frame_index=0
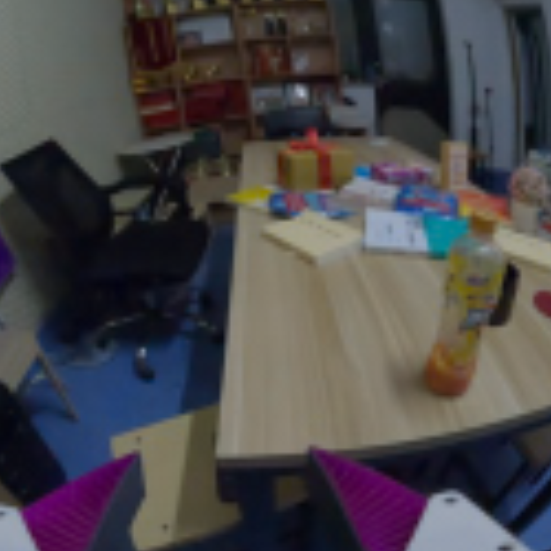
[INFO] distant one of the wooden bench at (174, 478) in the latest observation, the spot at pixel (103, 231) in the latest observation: the spot at pixel (103, 231) in the latest observation
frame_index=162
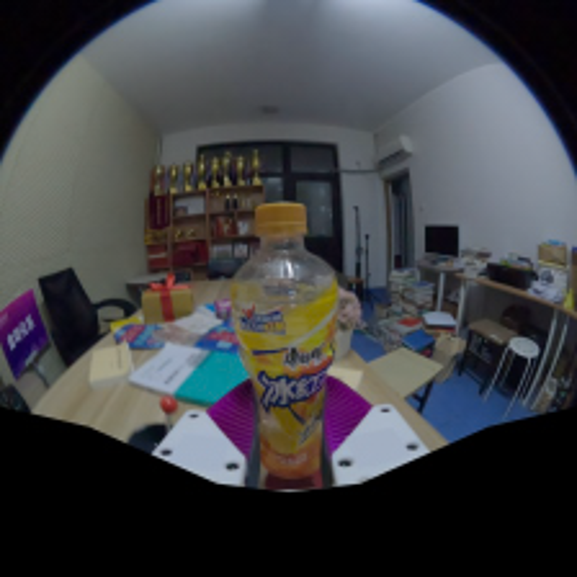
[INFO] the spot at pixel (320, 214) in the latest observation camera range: 2.99 metres
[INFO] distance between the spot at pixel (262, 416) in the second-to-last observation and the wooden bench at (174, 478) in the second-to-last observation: 0.34 metres
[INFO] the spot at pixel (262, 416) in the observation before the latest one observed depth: 0.42 metres
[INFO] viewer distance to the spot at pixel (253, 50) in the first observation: 2.58 metres
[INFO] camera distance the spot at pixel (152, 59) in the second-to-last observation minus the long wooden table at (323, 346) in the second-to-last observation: 1.91 metres
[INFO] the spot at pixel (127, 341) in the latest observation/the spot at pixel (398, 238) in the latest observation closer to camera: the spot at pixel (127, 341) in the latest observation
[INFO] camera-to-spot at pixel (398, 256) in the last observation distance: 3.00 metres
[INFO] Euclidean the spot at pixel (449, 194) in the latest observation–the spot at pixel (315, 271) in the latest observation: 2.44 metres
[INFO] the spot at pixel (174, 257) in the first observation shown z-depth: 1.37 metres
